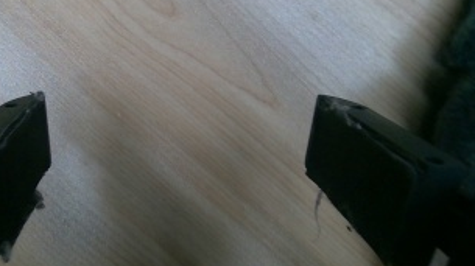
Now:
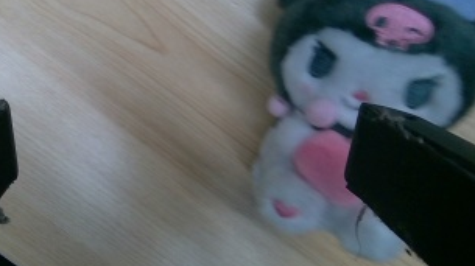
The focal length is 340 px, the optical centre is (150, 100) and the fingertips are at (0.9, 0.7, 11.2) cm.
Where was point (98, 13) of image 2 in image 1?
[194, 47]
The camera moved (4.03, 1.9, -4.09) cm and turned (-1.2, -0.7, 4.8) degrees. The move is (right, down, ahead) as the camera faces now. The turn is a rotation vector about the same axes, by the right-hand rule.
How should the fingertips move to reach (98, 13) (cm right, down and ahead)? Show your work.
Same point in image 1: (194, 47)
Lens distortion: small
Without the rotation = (194, 47) rotated by (1.2, 0.7, -4.8) degrees = (193, 36)
Parallax in x = 193 - 98 = 95 px
Pixels from centre = 193 - 150 = 43 px
Depth = (focal length * move right - pixels from centre * move ahead) / parallax = (340 * 4.03 - 43 * (-4.09)) / 95 = (1370.2 - (-175.87)) / 95 = 1546.07 / 95 = 16.3 cm
Right of the camera = (x - centre x) * depth / focal length = (98 - 150) * 16.3 / 340 = -2.5 cm
Down from the camera = (y - centre y) * depth / focal length = (13 - 100) * 16.3 / 340 = -4.2 cm
Offset = (right, down, depth) - fingertips = (-2.5, -4.2, 16.3) - (0.9, 0.7, 11.2) = (-3.4, -4.9, 5.1) cm
Would closing now pinch that exact spot? no
